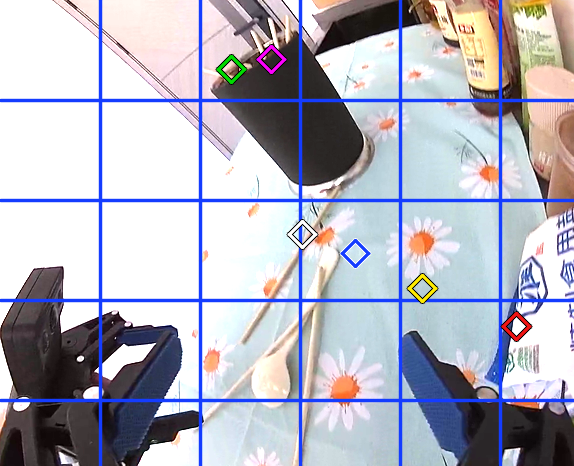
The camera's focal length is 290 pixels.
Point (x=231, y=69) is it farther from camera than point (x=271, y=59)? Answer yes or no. yes
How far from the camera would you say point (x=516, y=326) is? 5.1 inches
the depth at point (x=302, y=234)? 12.3 inches
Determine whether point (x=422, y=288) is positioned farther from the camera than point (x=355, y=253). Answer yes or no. no
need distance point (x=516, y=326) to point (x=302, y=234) 9.0 inches
